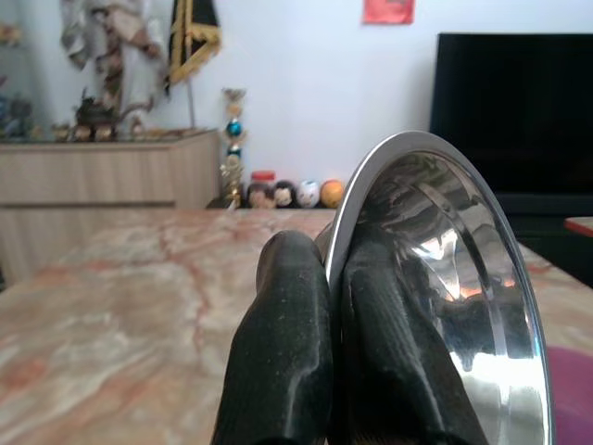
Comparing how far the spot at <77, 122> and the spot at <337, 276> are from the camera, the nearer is the spot at <337, 276>.
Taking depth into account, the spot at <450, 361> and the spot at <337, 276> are 2.8 centimetres apart.
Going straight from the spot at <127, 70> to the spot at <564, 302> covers 144.1 centimetres.
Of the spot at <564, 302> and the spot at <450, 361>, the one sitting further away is the spot at <564, 302>.
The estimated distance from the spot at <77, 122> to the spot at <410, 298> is 130.1 centimetres.
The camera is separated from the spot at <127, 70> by 132.9 centimetres.
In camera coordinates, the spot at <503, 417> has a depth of 17.2 centimetres.
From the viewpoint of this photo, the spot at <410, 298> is 7.0 centimetres away.
